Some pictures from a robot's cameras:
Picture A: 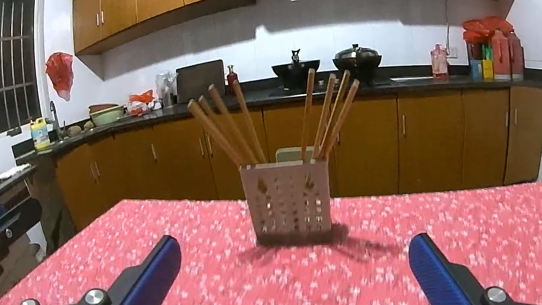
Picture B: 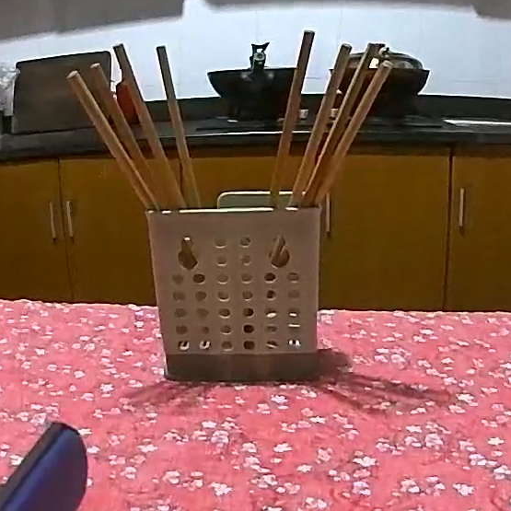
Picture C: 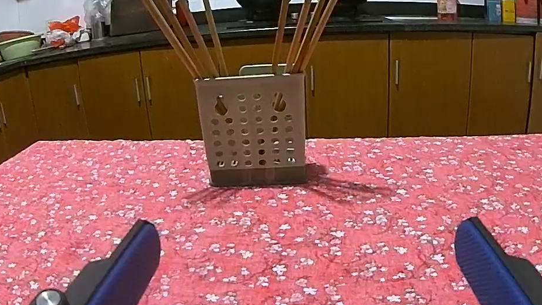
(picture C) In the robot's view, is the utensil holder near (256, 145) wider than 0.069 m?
Yep
